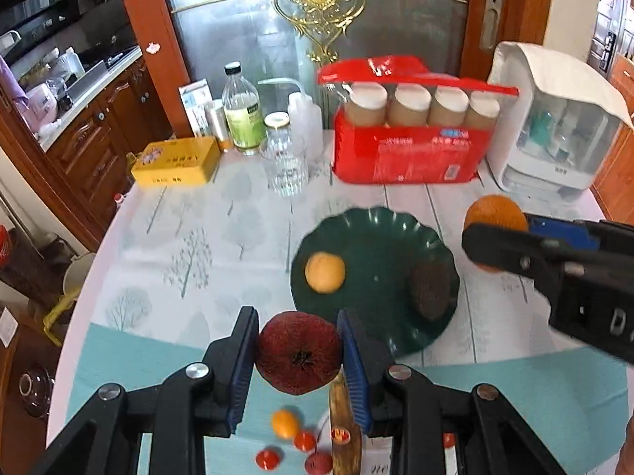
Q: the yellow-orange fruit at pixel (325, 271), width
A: 5.5 centimeters
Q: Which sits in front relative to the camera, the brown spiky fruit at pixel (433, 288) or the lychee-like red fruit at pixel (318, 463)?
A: the lychee-like red fruit
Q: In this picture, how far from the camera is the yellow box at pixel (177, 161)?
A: 56.3 centimeters
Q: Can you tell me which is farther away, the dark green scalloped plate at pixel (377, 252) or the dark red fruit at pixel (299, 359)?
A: the dark green scalloped plate
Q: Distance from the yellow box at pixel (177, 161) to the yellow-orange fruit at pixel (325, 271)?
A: 39.0 centimeters
